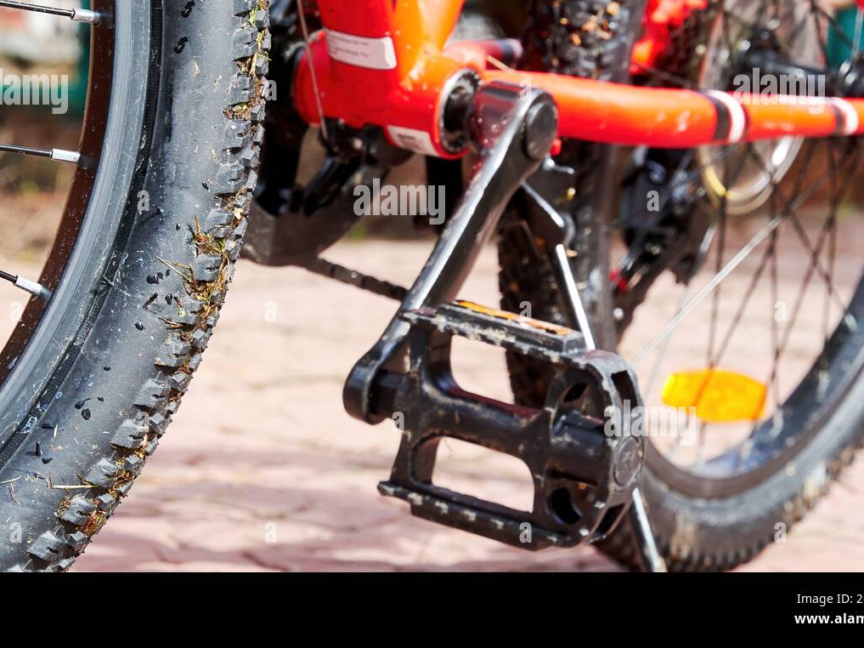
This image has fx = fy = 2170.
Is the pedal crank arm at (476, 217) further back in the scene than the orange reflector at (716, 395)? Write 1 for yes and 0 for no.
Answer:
0
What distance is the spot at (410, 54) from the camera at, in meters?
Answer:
Its depth is about 1.021m.
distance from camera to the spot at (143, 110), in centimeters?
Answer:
The spot at (143, 110) sits about 88.2cm away.
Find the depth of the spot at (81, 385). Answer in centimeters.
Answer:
The depth is 87.9cm.
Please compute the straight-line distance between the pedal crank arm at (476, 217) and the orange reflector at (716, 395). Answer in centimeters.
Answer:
They're about 65.9cm apart.
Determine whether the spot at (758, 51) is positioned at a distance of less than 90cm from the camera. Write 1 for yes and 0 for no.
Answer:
0
